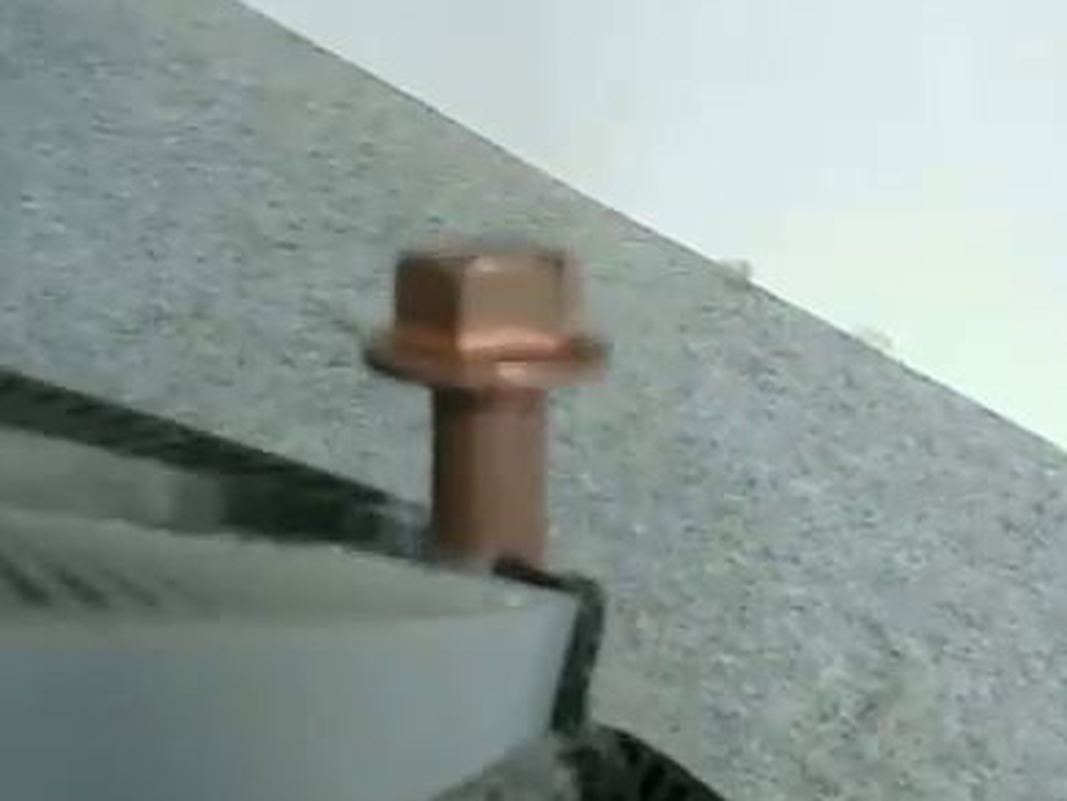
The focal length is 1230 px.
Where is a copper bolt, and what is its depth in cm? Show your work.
Pixel: (486, 333)
Opposite edges: (488, 250), (488, 560)
Size in pixels = 560 - 250 = 310 px
True size ~ 2.7 cm
Depth = focal length * true size / size in pixels = 1230 * 2.7 / 310 = 10.7 cm
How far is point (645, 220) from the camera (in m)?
0.524
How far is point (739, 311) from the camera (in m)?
0.483
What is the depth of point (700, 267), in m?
0.508
